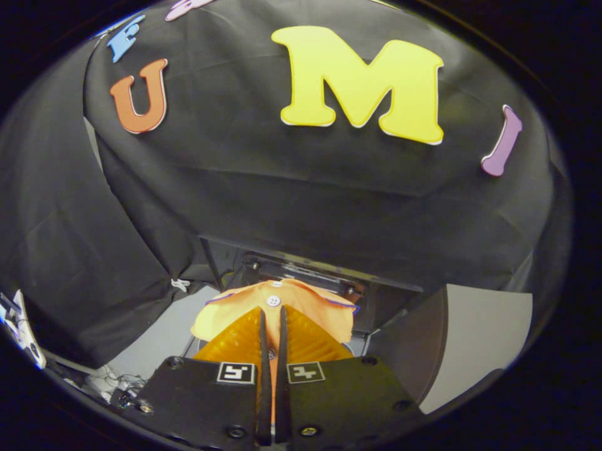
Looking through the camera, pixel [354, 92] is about 318 millimeters away.
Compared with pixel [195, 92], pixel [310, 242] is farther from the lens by 353 millimeters.
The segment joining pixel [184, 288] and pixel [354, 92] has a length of 1335 millimeters.
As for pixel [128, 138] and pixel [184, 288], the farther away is pixel [184, 288].
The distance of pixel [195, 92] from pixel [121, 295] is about 1225 millimeters.
